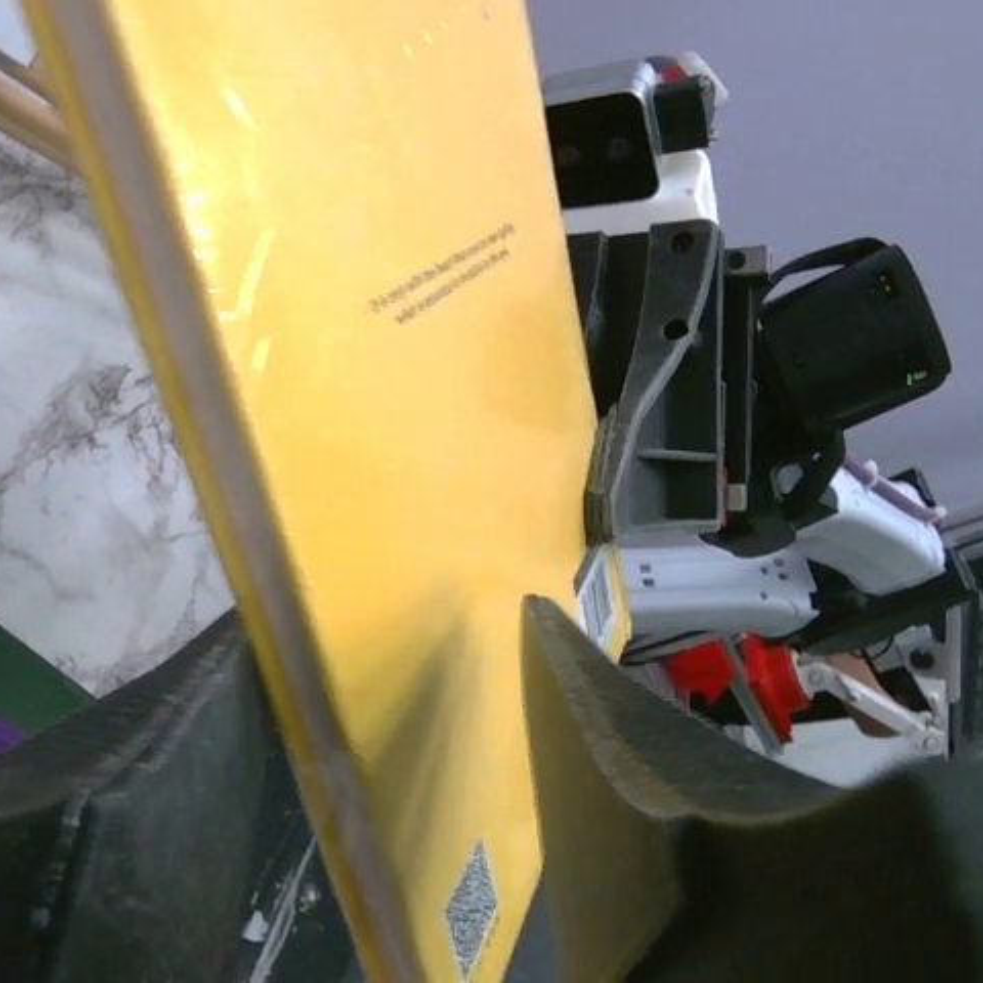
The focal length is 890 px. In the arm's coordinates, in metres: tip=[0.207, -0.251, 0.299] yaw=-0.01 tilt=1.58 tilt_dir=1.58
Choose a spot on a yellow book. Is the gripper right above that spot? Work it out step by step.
Yellow book: at (308, 134)
Spot straight below the gripper: (397, 614)
Offset right in the picture ~ -0.060 m
Offset up in the picture ~ 0.037 m
Picture right, in the arm's axes = (cos(yaw), sin(yaw)) = (cos(-0.01), sin(-0.01)) = (1.000, -0.010)
Picture up, in the arm's axes = (-sin(yaw), cos(yaw)) = (0.010, 1.000)
Move = offset right * picture right + offset up * picture up = -0.060 * (1.000, -0.010) + 0.037 * (0.010, 1.000) = (-0.060, 0.038) m
Goal = tip + move = (0.207, -0.251) + (-0.060, 0.038) = (0.147, -0.213) m
Distance to move = sqrt((-0.060)**2 + 0.038**2) = 0.071 m
Lined up (within 0.02 m)? 0.071 >= 0.02, so no
